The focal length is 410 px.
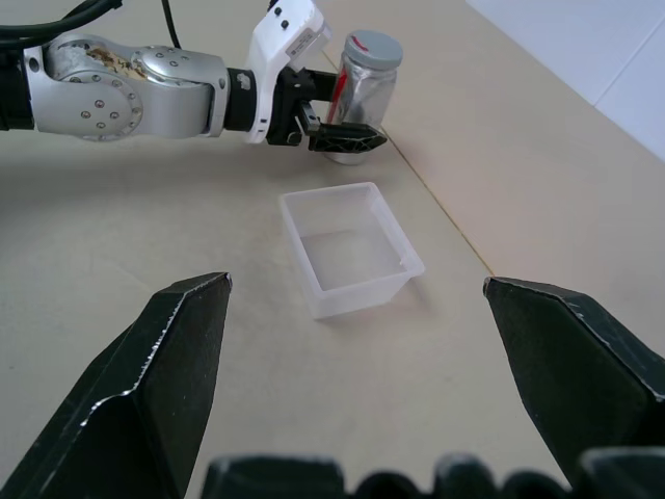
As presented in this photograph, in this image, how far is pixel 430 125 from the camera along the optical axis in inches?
19.07

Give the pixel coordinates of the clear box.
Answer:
(349, 251)

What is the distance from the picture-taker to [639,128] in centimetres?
59.8

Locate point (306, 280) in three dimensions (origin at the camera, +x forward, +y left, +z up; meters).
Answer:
(0.280, 0.015, -0.021)

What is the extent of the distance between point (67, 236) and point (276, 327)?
161 millimetres

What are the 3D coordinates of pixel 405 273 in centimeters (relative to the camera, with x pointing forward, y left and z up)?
(27.8, -5.3, -1.7)

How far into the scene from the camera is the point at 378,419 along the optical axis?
0.830ft

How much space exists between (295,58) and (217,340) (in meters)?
0.264

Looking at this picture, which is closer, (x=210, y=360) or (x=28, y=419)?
(x=210, y=360)

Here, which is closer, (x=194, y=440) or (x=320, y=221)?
(x=194, y=440)

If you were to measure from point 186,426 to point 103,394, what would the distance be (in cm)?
2.0

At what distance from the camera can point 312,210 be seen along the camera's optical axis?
0.325 metres

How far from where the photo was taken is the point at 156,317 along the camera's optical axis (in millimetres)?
70

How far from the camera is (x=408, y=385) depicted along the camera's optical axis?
27.2 centimetres

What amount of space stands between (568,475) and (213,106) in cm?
30.7

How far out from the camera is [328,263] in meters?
0.322

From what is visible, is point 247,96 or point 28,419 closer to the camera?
point 28,419

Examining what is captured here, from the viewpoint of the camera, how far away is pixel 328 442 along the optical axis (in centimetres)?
23.8
